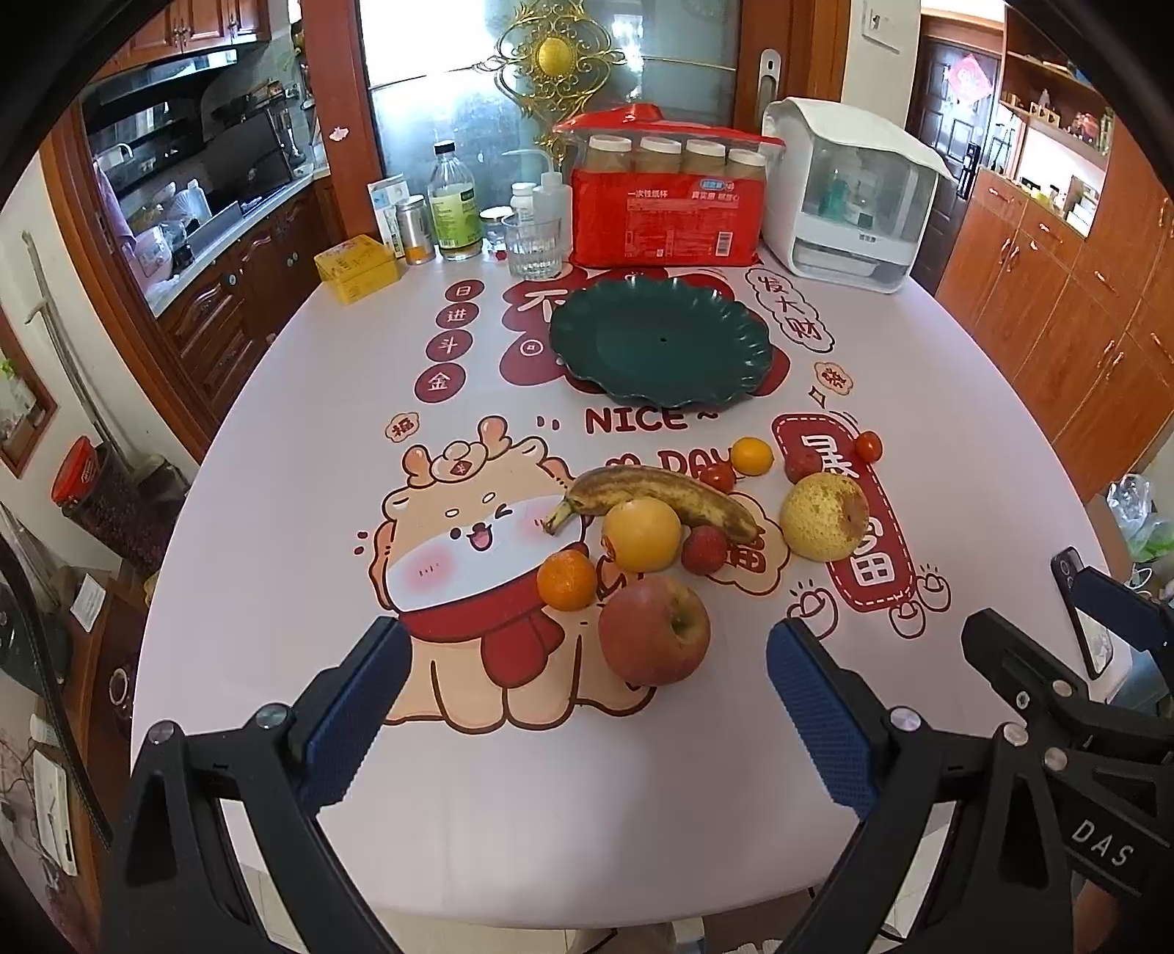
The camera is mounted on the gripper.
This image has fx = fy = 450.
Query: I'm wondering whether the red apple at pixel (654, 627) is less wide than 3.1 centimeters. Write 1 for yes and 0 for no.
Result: 0
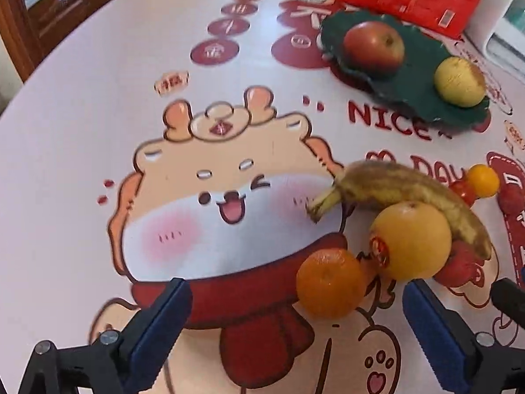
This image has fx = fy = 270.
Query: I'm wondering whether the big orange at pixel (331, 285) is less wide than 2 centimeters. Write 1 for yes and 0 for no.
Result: 0
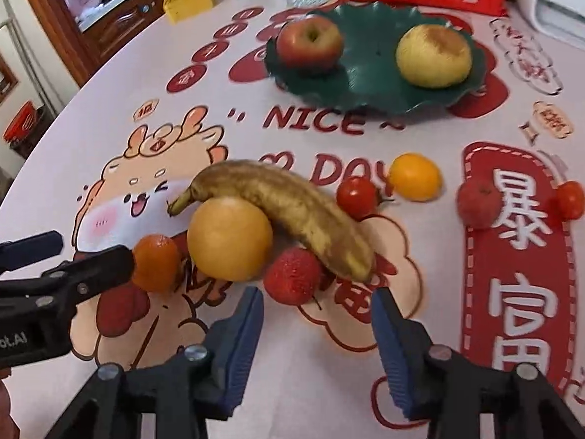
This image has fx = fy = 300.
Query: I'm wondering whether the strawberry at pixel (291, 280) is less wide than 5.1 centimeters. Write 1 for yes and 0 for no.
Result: 1
